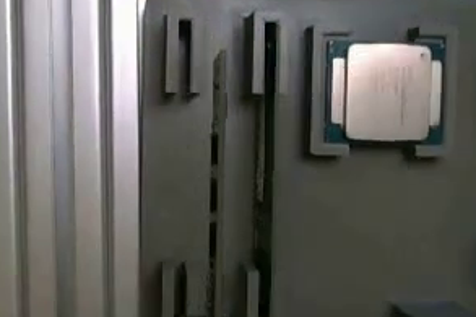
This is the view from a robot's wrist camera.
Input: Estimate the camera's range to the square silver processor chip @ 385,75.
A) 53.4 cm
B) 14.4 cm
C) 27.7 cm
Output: C) 27.7 cm
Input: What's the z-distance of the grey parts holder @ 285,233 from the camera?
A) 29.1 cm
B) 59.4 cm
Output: A) 29.1 cm
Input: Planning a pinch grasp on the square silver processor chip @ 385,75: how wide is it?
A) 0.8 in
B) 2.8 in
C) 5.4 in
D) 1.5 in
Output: D) 1.5 in
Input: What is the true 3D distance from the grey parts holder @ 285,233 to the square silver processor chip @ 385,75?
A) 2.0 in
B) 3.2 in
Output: B) 3.2 in
